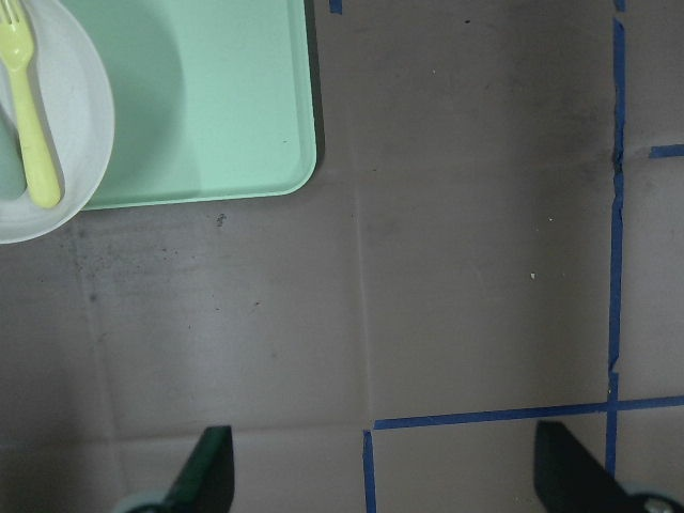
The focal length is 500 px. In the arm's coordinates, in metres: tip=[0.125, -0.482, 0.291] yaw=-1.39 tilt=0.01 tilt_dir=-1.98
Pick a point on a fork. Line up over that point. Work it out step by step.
Fork: pixel (17, 47)
Where the gripper would land: (356, 286)
Gap right in the picture ≈ -0.257 m
Gap up in the picture ≈ 0.199 m
Picture right, in the arm's axes = (cos(yaw), sin(yaw)) = (cos(-1.39), sin(-1.39)) = (0.180, -0.984)
Picture up, in the arm's axes = (-sin(yaw), cos(yaw)) = (0.984, 0.180)
Move = gap right * picture right + gap up * picture up = -0.257 * (0.180, -0.984) + 0.199 * (0.984, 0.180) = (0.150, 0.289) m
Target = tip + move = (0.125, -0.482) + (0.150, 0.289) = (0.275, -0.193) m
Length of the move = sqrt(0.150^2 + 0.289^2) = 0.326 m
Lined up before the move (within 0.02 m)? 0.326 >= 0.02, so no
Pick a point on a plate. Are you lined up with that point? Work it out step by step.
Plate: pixel (72, 90)
Where the gripper would land: (356, 286)
Gap right in the picture ≈ -0.232 m
Gap up in the picture ≈ 0.172 m
Picture right, in the arm's axes = (cos(yaw), sin(yaw)) = (cos(-1.39), sin(-1.39)) = (0.180, -0.984)
Picture up, in the arm's axes = (-sin(yaw), cos(yaw)) = (0.984, 0.180)
Move = gap right * picture right + gap up * picture up = -0.232 * (0.180, -0.984) + 0.172 * (0.984, 0.180) = (0.127, 0.259) m
Target = tip + move = (0.125, -0.482) + (0.127, 0.259) = (0.252, -0.223) m
Length of the move = sqrt(0.127^2 + 0.259^2) = 0.288 m
Lined up (within 0.02 m)? 0.288 >= 0.02, so no
